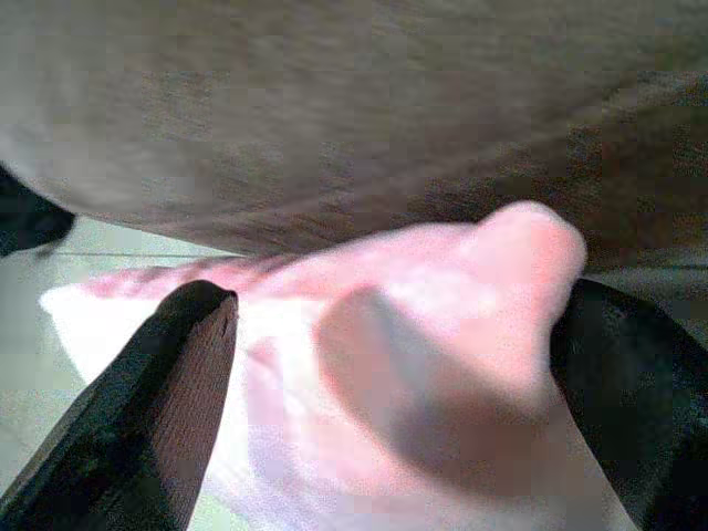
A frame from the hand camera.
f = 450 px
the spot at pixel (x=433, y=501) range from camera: 10.6cm
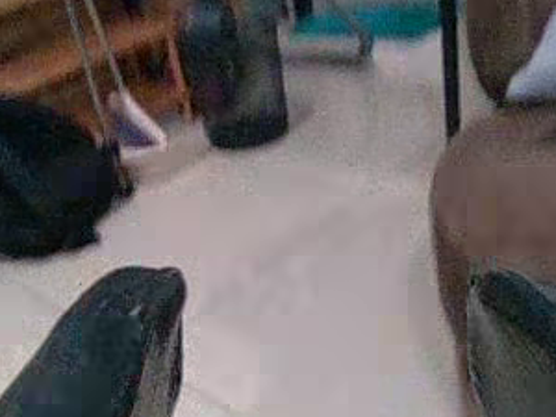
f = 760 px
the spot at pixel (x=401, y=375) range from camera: 100.2cm
